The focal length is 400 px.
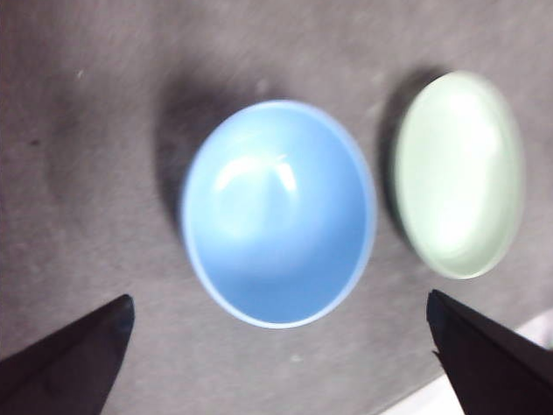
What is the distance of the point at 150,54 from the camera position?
9.98 inches

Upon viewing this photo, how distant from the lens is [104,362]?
106mm

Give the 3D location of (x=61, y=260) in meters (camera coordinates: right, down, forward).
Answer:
(-0.121, 0.030, 0.226)

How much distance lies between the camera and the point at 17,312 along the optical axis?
0.705 ft

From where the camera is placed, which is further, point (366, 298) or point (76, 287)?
point (366, 298)

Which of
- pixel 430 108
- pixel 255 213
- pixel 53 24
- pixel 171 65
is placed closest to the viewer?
pixel 53 24

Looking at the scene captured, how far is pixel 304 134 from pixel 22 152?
0.167 m

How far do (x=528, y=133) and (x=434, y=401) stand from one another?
0.350 metres

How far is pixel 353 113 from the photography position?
0.345 meters

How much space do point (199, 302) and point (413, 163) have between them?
0.774ft

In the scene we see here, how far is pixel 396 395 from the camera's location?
1.221 feet

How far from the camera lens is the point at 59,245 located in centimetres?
22.6

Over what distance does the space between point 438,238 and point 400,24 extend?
0.699 ft

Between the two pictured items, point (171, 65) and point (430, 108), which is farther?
point (430, 108)

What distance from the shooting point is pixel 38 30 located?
0.727 feet

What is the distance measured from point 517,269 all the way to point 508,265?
21mm

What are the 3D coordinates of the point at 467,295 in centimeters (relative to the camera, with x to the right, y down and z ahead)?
(21.0, 9.7, 43.5)

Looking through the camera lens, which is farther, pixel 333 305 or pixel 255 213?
pixel 255 213

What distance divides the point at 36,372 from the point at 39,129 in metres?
0.179

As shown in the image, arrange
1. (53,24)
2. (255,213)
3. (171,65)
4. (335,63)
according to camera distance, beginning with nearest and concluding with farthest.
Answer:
(53,24) → (171,65) → (255,213) → (335,63)

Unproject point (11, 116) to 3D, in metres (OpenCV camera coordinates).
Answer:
(-0.141, -0.049, 0.215)

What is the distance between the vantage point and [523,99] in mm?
503

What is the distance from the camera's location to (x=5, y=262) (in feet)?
0.698
